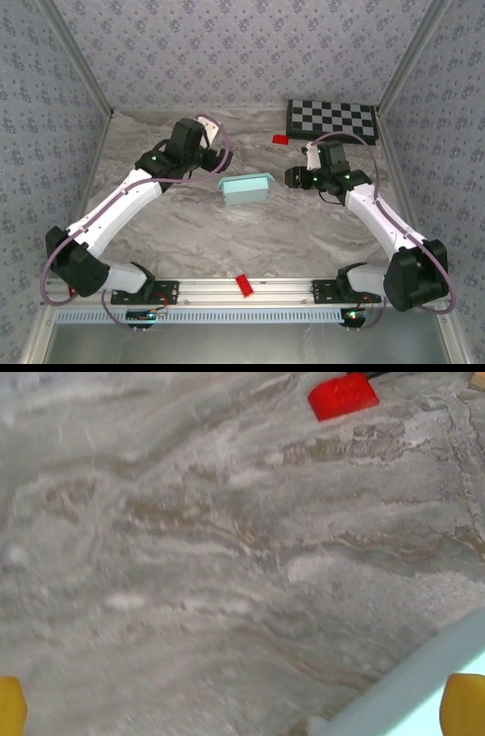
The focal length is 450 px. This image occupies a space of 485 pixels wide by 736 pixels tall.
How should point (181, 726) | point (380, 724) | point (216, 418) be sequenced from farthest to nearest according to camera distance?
point (216, 418)
point (181, 726)
point (380, 724)

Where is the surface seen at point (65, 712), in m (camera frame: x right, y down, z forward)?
(-0.133, 0.120, 0.340)

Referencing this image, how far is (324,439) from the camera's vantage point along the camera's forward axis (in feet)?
1.411

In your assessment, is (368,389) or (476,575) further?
(368,389)

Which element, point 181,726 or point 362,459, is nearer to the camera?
point 181,726

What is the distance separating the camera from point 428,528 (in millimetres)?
390

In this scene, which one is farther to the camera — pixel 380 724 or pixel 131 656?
pixel 131 656

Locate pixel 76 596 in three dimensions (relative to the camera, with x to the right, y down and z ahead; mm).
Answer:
(-140, 36, 376)

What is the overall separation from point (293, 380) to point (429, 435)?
0.474ft

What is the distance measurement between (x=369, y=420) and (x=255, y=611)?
0.721 ft

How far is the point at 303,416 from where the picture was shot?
1.450 feet

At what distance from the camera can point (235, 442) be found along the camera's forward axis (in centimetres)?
43.2

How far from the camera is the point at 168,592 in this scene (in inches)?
14.76

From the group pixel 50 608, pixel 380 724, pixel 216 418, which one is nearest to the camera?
pixel 380 724

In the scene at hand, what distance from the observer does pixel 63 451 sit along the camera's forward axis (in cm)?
43.4

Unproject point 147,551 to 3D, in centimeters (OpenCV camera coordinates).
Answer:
(-8.3, -0.2, 39.0)

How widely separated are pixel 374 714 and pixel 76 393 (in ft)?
1.376

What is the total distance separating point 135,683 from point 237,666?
0.079 m

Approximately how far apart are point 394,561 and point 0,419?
0.414m

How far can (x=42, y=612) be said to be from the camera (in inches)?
14.60

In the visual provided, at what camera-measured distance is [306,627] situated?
36.0 cm

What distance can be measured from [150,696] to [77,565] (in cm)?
13.0

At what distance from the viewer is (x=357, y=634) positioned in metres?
0.357
